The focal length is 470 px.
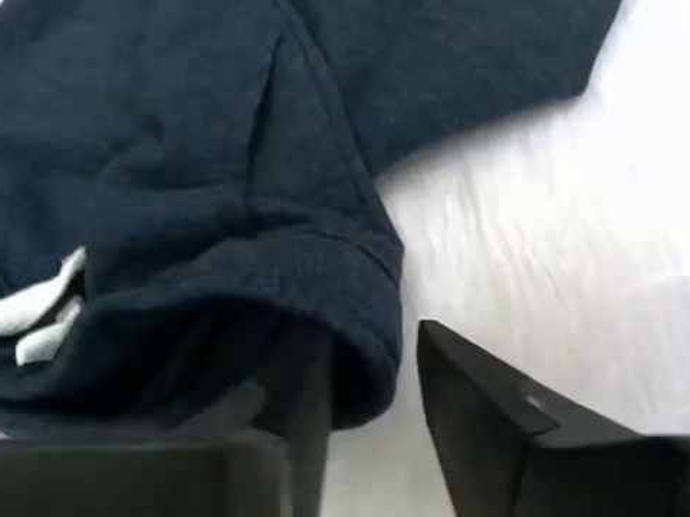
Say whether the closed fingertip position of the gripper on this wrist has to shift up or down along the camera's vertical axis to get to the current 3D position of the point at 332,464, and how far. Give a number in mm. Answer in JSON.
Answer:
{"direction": "down", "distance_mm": 41}

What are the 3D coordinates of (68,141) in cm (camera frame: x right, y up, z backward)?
(-9.8, 4.2, -16.1)

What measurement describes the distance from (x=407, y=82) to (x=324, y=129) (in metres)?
0.035

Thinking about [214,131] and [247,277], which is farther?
[214,131]

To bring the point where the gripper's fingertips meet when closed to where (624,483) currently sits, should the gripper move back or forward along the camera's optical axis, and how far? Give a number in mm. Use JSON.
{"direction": "back", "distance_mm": 68}

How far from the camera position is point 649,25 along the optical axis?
0.172 m

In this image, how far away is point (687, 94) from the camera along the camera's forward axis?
0.163 meters

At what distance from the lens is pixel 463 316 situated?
146 mm

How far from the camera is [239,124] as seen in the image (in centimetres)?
14.9

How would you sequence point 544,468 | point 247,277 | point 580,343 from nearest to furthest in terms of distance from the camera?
point 544,468 → point 247,277 → point 580,343

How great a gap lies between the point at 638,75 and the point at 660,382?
0.106 metres

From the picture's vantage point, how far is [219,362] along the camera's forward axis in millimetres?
121

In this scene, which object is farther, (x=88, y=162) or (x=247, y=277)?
(x=88, y=162)

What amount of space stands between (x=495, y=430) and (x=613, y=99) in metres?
0.145

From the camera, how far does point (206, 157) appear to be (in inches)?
5.77

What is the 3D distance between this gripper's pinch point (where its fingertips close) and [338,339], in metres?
0.017

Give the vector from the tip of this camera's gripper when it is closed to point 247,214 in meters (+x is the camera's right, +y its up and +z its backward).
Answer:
(-0.034, 0.033, -0.021)

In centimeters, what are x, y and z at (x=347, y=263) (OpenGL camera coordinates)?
(0.0, -0.1, -11.1)

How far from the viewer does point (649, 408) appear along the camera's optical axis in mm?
133

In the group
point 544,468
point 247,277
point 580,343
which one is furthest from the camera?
point 580,343

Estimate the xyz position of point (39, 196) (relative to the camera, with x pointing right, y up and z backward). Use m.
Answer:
(-0.105, 0.021, -0.155)

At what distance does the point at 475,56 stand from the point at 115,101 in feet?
0.421

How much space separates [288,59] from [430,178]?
0.203 feet

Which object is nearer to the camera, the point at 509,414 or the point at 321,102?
the point at 509,414

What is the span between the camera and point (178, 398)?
120mm

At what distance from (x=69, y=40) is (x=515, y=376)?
204 mm

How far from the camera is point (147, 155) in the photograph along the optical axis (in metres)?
0.151
